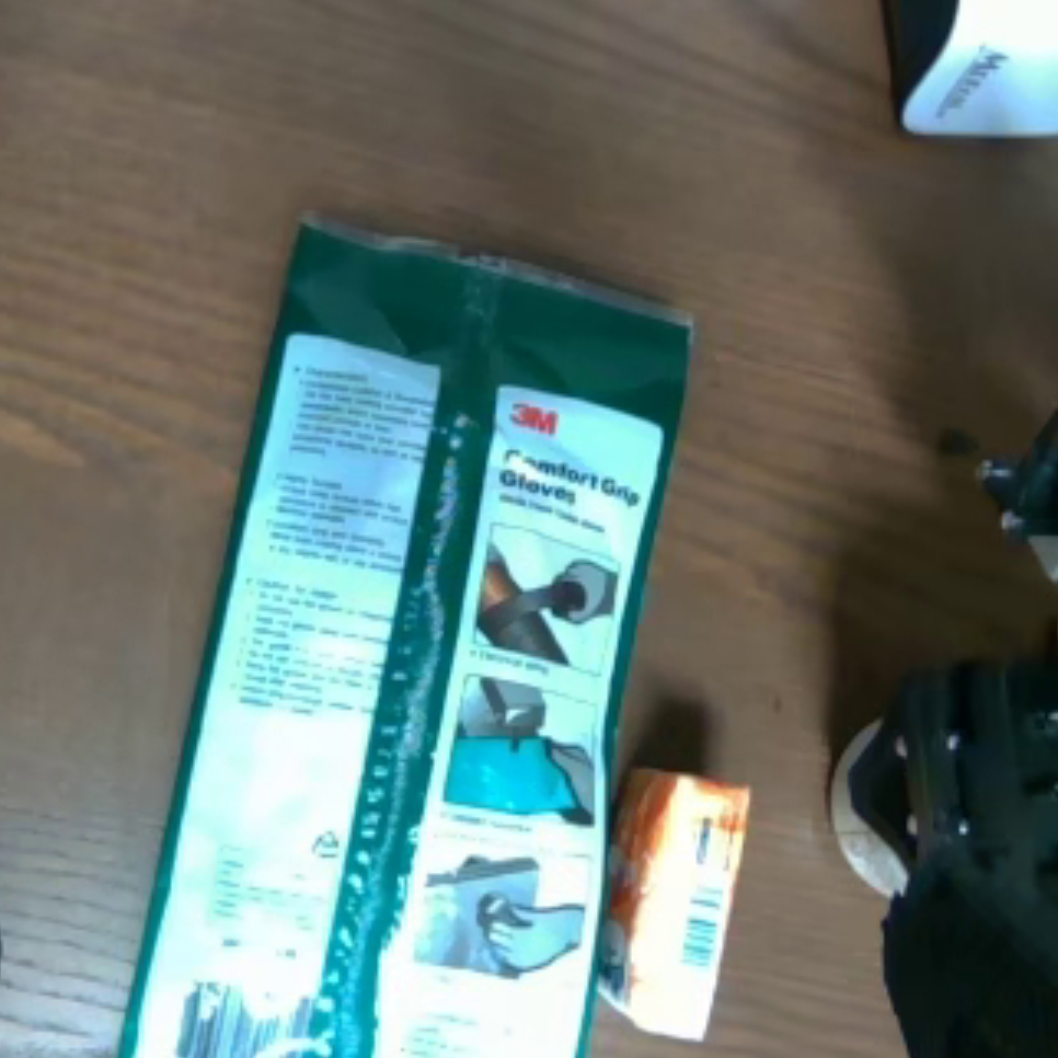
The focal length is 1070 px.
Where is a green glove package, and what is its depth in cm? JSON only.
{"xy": [366, 970], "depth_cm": 31.1}
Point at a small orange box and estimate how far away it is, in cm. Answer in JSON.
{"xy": [678, 842], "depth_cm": 32.1}
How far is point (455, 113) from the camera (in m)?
0.406
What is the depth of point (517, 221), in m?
0.402
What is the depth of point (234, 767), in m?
0.316
